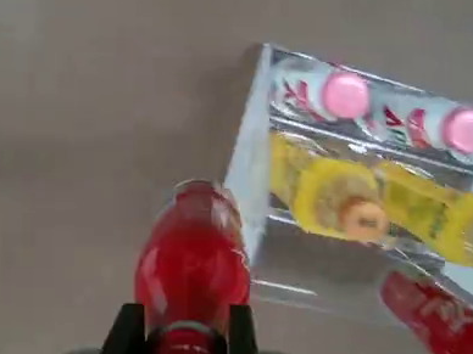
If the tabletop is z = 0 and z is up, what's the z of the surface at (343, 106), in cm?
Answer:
It's 19 centimeters up.
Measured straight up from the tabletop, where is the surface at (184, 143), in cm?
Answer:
It's 0 centimeters up.
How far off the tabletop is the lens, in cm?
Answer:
The camera is at 60 centimeters.
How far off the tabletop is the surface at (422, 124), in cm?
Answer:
It's 15 centimeters up.
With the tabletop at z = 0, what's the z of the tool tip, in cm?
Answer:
The drop is 46 centimeters.
